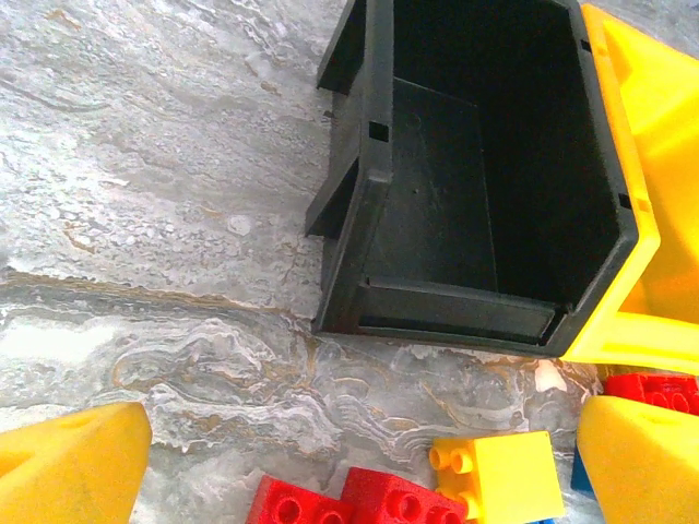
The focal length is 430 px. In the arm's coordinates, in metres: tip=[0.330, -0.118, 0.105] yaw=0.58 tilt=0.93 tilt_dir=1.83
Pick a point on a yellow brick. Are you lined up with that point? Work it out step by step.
Yellow brick: pixel (505, 476)
Going straight down, the gripper lands at: (272, 436)
Error right in the picture ~ 0.085 m
Error up in the picture ~ -0.014 m
Picture right, in the arm's axes = (cos(yaw), sin(yaw)) = (cos(0.58), sin(0.58)) = (0.836, 0.548)
Picture up, in the arm's axes = (-sin(yaw), cos(yaw)) = (-0.548, 0.836)
Move = error right * picture right + error up * picture up = 0.085 * (0.836, 0.548) + (-0.014) * (-0.548, 0.836) = (0.079, 0.035) m
Goal = tip + move = (0.330, -0.118) + (0.079, 0.035) = (0.409, -0.083) m
Distance to move = sqrt(0.079**2 + 0.035**2) = 0.086 m
Lined up (within 0.02 m)? 0.086 >= 0.02, so no
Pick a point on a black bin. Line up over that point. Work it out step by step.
Black bin: pixel (481, 186)
Going straight down, the gripper lands at: (272, 436)
Error right in the picture ~ 0.111 m
Error up in the picture ~ 0.141 m
Picture right, in the arm's axes = (cos(yaw), sin(yaw)) = (cos(0.58), sin(0.58)) = (0.836, 0.548)
Picture up, in the arm's axes = (-sin(yaw), cos(yaw)) = (-0.548, 0.836)
Move = error right * picture right + error up * picture up = 0.111 * (0.836, 0.548) + 0.141 * (-0.548, 0.836) = (0.016, 0.179) m
Goal = tip + move = (0.330, -0.118) + (0.016, 0.179) = (0.346, 0.061) m
Distance to move = sqrt(0.016**2 + 0.179**2) = 0.180 m
Lined up to begin with (within 0.02 m)? 0.180 >= 0.02, so no
